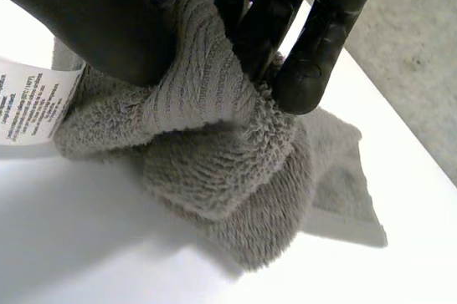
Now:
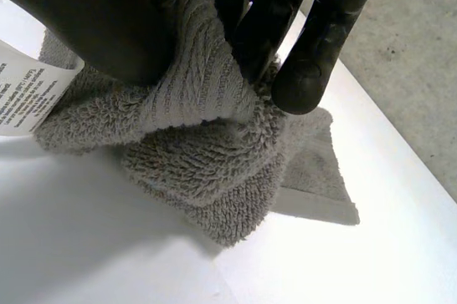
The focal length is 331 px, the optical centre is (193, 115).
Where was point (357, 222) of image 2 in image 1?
[385, 245]
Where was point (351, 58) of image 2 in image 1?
[374, 67]
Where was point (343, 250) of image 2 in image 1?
[371, 273]
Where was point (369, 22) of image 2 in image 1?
[393, 31]
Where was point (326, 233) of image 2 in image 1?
[354, 254]
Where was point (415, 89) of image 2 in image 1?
[441, 101]
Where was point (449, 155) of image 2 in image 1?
out of view
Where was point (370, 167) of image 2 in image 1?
[395, 182]
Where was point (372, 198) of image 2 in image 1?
[399, 216]
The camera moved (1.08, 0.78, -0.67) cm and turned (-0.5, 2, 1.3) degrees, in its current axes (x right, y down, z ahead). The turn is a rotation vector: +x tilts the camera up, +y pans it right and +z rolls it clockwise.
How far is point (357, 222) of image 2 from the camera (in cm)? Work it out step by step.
In image 1: (385, 245)
Lens distortion: small
With the camera's turn undone = (385, 245) rotated by (0.5, -2, -1.3) degrees = (372, 235)
Shift in x = 372 - 357 = 15 px
Pixels from centre = 372 - 193 = 179 px
Depth = (focal length * move right - pixels from centre * move ahead) / shift = (331 * 1.08 - 179 * (-0.67)) / 15 = (357.48 - (-119.93)) / 15 = 477.41 / 15 = 31.8 cm
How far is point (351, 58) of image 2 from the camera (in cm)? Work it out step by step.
In image 1: (374, 67)
Lens distortion: small
With the camera's turn undone = (374, 67) rotated by (0.5, -2, -1.3) degrees = (358, 61)
Shift in x = 358 - 351 = 7 px, too small to triangulate
Estimated depth: about 62.7 cm
